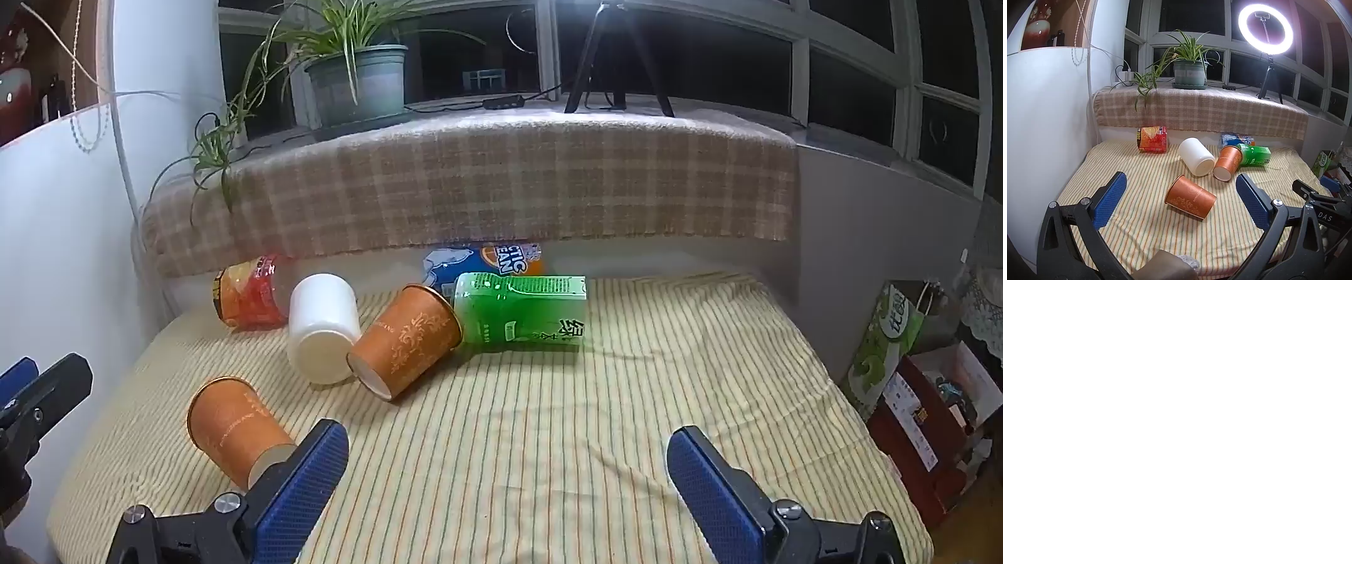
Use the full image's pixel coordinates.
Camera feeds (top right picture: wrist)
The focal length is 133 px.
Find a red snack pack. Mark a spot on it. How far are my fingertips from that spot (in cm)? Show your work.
Where the fingertips would meet: pixel (1179, 171), depth: about 13.1 cm
Red snack pack: pixel (1152, 139), depth: about 40.6 cm
Forward = object depth - fingertip depth = 40.6 - 13.1 = 27.5 cm
Right of the fingertips: about -8.5 cm
Down from the fingertips: about -2.6 cm
Total distance = sqrt(forward^2 + right^2 + down^2) = sqrt(27.5^2 + (-8.5)^2 + (-2.6)^2) = 28.9 cm
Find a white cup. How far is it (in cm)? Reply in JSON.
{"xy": [1195, 156], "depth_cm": 32.8}
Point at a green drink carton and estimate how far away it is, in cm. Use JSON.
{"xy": [1255, 155], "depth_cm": 36.1}
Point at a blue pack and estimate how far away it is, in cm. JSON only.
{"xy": [1236, 139], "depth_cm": 42.7}
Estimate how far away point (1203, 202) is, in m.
0.215
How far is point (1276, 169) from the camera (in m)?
0.361
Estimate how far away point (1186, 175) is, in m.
0.351
